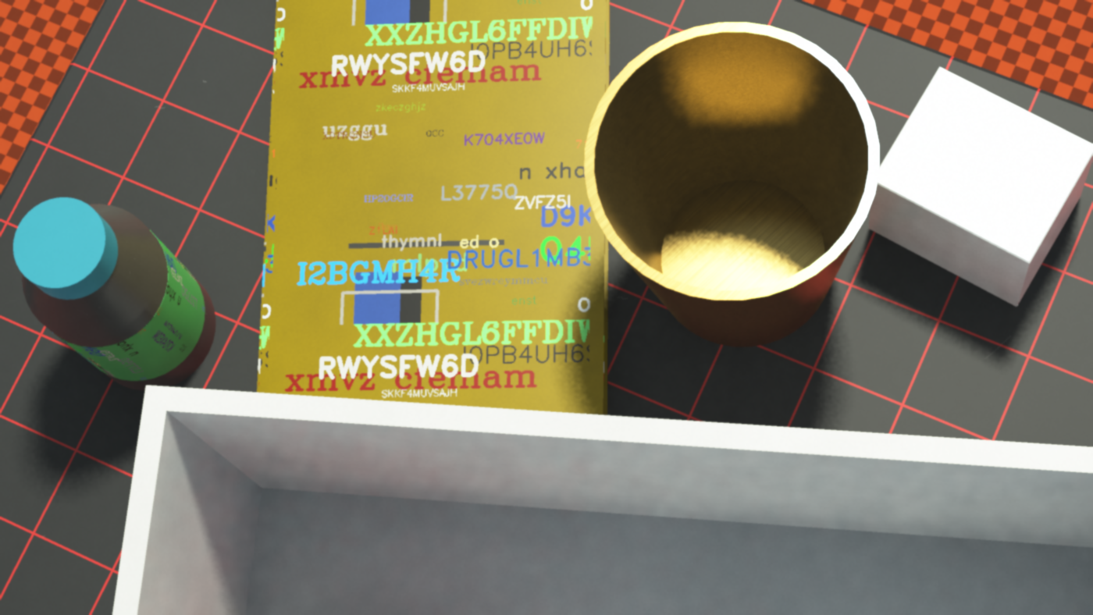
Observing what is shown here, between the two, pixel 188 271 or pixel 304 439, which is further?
pixel 188 271

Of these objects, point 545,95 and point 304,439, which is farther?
point 545,95

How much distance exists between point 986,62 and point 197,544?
1.082 metres

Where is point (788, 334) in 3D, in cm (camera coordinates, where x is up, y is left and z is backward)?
(-0.9, -8.3, -76.5)

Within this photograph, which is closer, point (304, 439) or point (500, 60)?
point (304, 439)

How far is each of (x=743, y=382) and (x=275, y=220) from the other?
175 mm

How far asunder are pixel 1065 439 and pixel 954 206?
3.61 inches

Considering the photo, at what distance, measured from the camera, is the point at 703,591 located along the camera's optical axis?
2.440 ft

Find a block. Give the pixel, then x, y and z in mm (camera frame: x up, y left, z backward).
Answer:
(979, 186), at (39, -140, -720)

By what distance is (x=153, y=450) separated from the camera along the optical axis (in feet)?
2.158

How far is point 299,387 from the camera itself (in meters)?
0.768

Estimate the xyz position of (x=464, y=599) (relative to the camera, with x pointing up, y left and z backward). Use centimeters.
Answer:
(-9.9, 2.8, -75.3)

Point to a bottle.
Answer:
(113, 292)

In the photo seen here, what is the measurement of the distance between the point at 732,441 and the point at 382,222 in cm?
19.4

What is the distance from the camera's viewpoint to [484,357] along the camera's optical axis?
0.763 m

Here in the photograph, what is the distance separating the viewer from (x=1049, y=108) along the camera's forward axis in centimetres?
77.8

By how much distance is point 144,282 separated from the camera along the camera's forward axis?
721 mm

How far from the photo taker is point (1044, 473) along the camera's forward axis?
2.064 feet

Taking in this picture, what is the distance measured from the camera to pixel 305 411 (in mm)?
655
